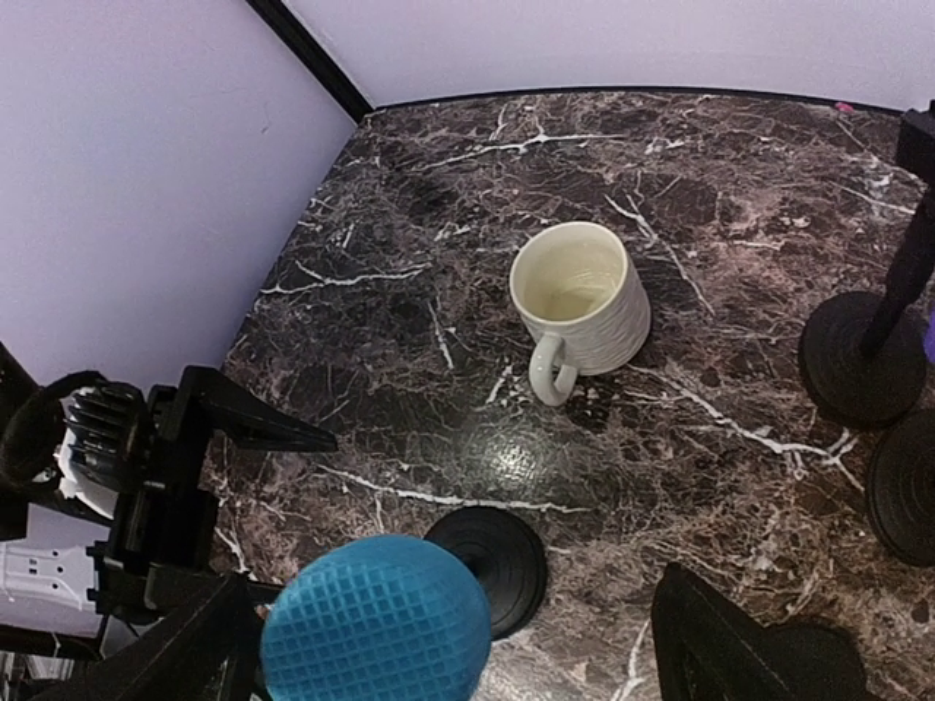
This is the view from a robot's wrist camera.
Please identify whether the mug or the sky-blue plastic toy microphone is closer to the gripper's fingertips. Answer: sky-blue plastic toy microphone
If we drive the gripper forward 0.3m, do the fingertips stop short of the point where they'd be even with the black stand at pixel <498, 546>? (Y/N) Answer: N.
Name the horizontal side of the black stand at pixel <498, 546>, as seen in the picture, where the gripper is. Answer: left
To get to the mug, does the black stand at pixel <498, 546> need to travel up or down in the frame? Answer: up
